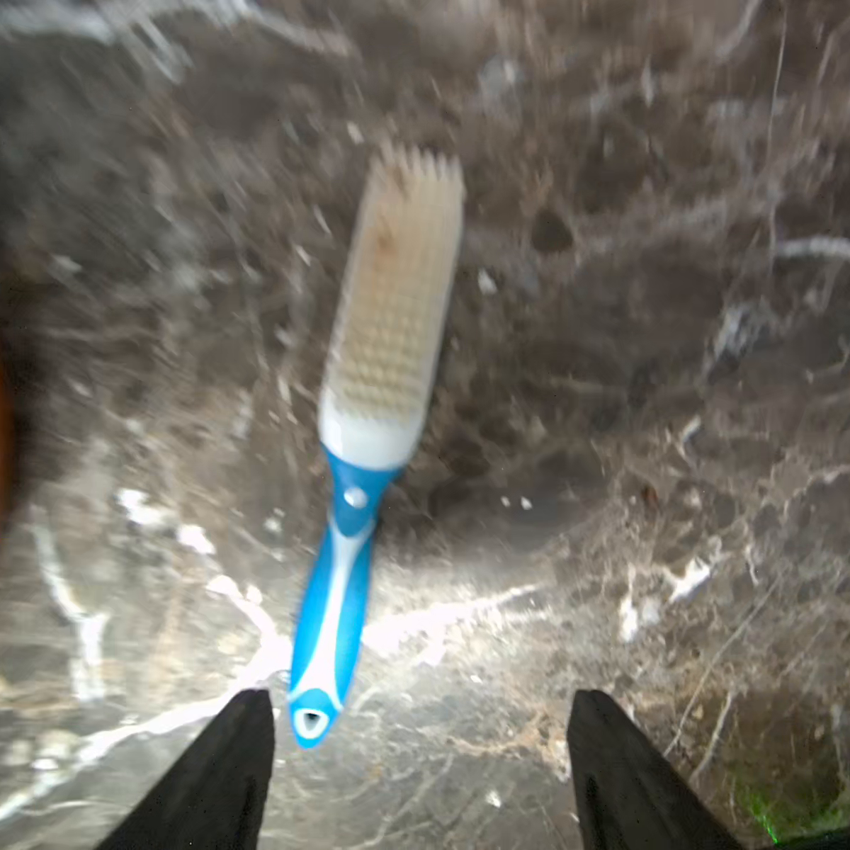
Operator: What's the approach distance from the fingertips to the brush at (404, 249)?
Robot: The approach-axis offset between the TCP and the brush at (404, 249) is 5 inches.
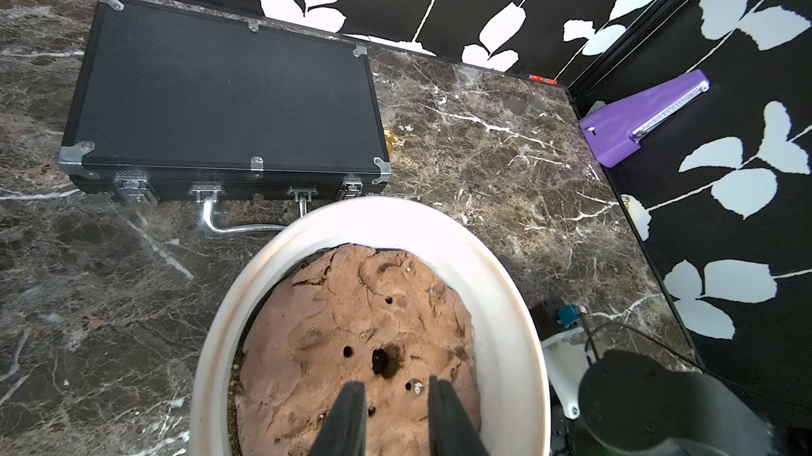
Operator: What's the approach distance from the fingertips to the black case at (235, 107)?
Robot: The approach-axis offset between the TCP and the black case at (235, 107) is 11 inches.
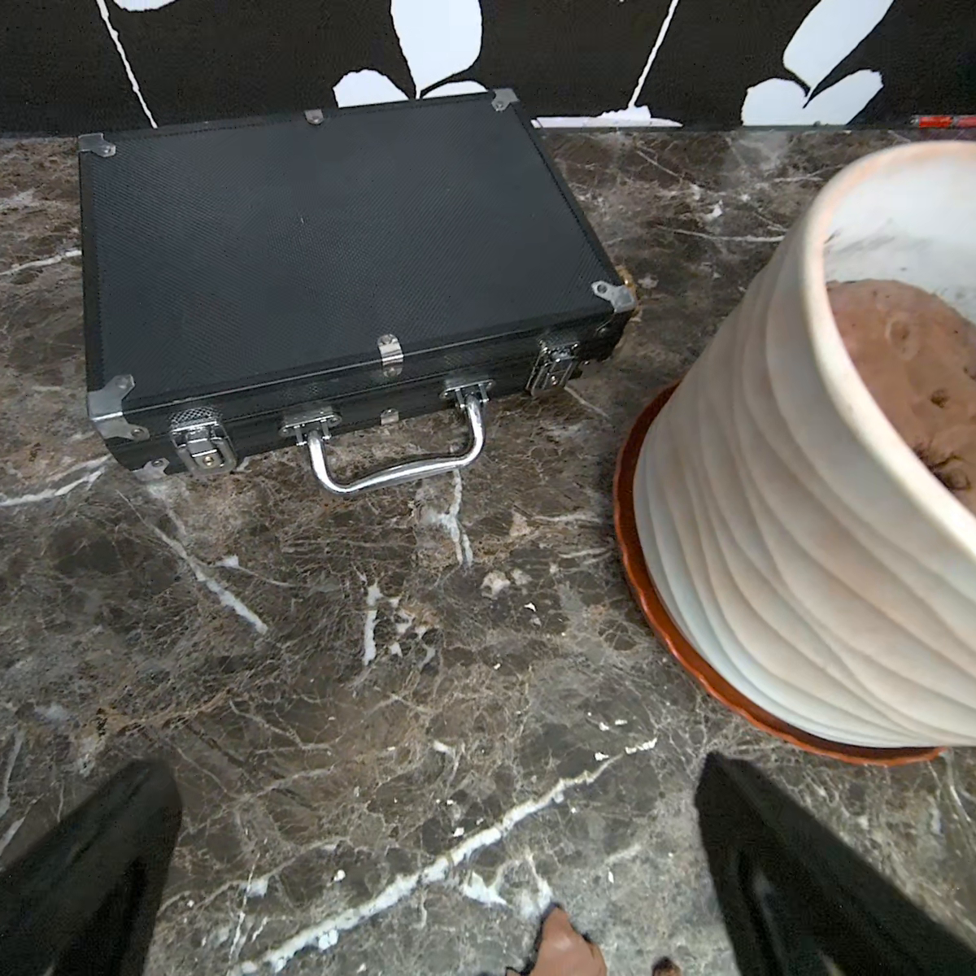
Operator: What's the approach distance from the fingertips to the black case at (343, 266)?
Robot: The approach-axis offset between the TCP and the black case at (343, 266) is 10 inches.
